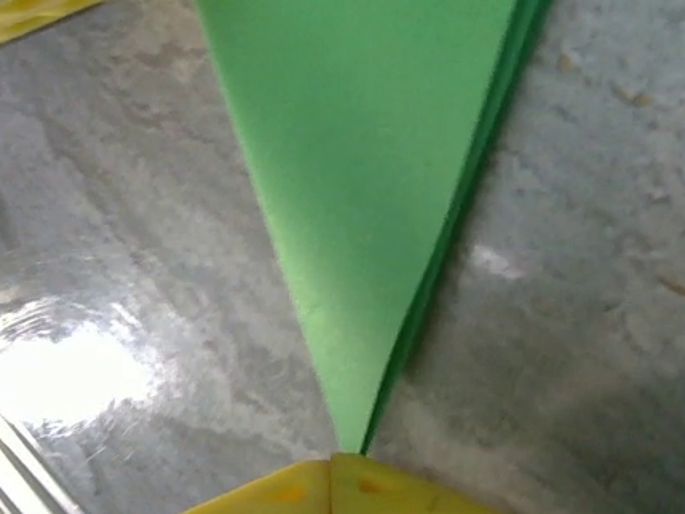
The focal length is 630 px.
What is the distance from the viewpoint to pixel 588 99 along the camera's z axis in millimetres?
67

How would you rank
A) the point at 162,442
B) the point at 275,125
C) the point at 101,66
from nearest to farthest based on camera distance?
the point at 275,125, the point at 101,66, the point at 162,442

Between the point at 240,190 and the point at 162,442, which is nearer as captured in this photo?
the point at 240,190

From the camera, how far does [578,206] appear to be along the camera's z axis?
0.070 meters

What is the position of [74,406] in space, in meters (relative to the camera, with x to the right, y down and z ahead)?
(-0.075, 0.042, 0.171)

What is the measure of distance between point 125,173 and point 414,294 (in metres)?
0.071

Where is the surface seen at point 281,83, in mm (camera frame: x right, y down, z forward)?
(-9, -25, 88)

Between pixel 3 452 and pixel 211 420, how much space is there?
138 millimetres

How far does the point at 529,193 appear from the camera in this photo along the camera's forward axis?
74 millimetres

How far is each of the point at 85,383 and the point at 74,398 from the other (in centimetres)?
1.1

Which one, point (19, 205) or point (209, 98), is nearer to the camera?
point (209, 98)

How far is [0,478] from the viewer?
233 mm

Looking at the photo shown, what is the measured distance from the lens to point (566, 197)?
0.071 m

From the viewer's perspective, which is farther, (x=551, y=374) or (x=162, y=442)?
(x=162, y=442)

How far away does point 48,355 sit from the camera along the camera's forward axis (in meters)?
0.172

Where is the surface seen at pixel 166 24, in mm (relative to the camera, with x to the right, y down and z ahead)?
(-30, -40, 105)

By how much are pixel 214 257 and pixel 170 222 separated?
0.044ft

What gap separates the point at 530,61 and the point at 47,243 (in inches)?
5.10

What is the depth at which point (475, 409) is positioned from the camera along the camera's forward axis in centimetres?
8.6

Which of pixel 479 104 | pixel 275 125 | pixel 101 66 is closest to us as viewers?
pixel 479 104

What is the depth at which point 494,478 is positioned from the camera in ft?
0.287

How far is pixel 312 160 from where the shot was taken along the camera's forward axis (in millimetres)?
88
